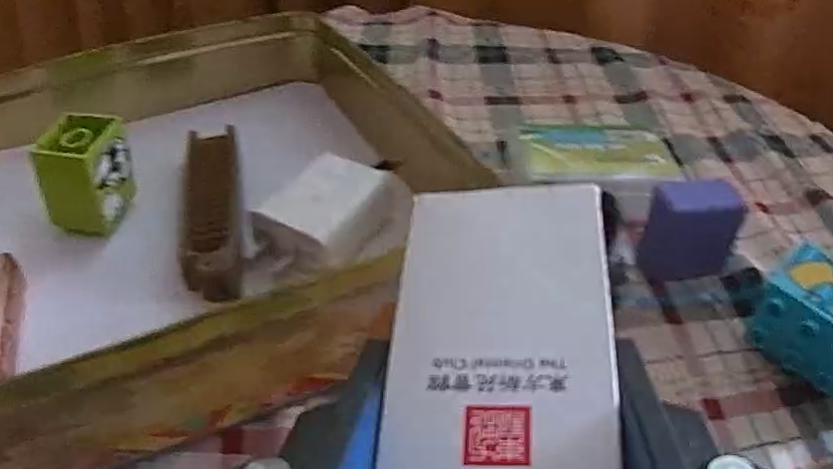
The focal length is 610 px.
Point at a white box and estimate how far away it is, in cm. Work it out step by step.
Location: (502, 379)
Edges: (384, 389), (619, 383)
Size in the image = √((619 - 384)² + (389 - 383)²) = 235 px
Physical size ≈ 4.0 cm
Depth = focal length × physical size / size in the image = 610 × 4.0 / 235 = 10.4 cm
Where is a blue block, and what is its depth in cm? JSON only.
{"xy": [831, 334], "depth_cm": 19.7}
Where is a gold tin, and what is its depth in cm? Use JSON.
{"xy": [48, 399], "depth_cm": 11.9}
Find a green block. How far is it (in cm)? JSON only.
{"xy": [83, 187], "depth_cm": 19.9}
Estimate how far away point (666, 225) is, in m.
0.234
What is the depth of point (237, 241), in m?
0.207
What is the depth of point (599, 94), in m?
0.373
